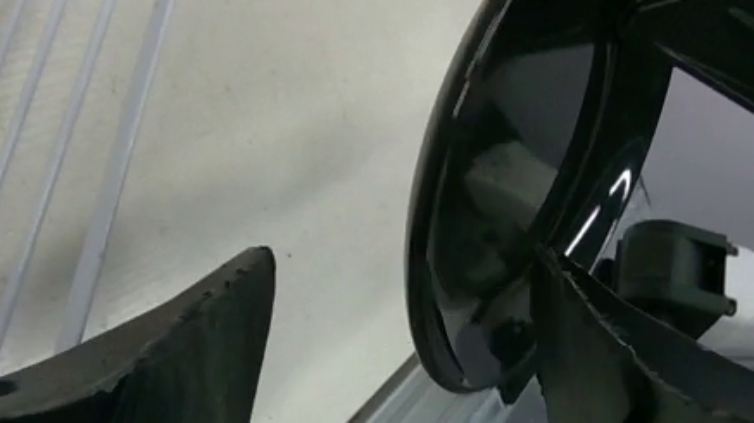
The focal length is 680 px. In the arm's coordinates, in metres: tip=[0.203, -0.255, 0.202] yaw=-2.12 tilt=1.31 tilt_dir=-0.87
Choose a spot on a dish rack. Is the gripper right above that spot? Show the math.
Dish rack: at (11, 99)
Spot straight below the gripper: (396, 294)
Offset right in the picture ≈ -0.028 m
Offset up in the picture ≈ 0.093 m
Picture right, in the arm's axes = (cos(yaw), sin(yaw)) = (cos(-2.12), sin(-2.12)) = (-0.522, -0.853)
Picture up, in the arm's axes = (-sin(yaw), cos(yaw)) = (0.853, -0.522)
Move = offset right × picture right + offset up × picture up = -0.028 × (-0.522, -0.853) + 0.093 × (0.853, -0.522) = (0.094, -0.025) m
Goal = tip + move = (0.203, -0.255) + (0.094, -0.025) = (0.297, -0.280) m
Length of the move = √(0.094² + (-0.025)²) = 0.097 m
Lined up (within 0.02 m)? 0.097 ≥ 0.02, so no
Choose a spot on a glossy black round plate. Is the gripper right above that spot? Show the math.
Glossy black round plate: at (547, 109)
Spot straight below the gripper: (396, 294)
Offset right in the picture ≈ 0.059 m
Offset up in the picture ≈ 0.063 m
Picture right, in the arm's axes = (cos(yaw), sin(yaw)) = (cos(-2.12), sin(-2.12)) = (-0.522, -0.853)
Picture up, in the arm's axes = (-sin(yaw), cos(yaw)) = (0.853, -0.522)
Move = offset right × picture right + offset up × picture up = 0.059 × (-0.522, -0.853) + 0.063 × (0.853, -0.522) = (0.023, -0.083) m
Goal = tip + move = (0.203, -0.255) + (0.023, -0.083) = (0.226, -0.338) m
Length of the move = √(0.023² + (-0.083)²) = 0.086 m
Lined up (within 0.02 m)? 0.086 ≥ 0.02, so no
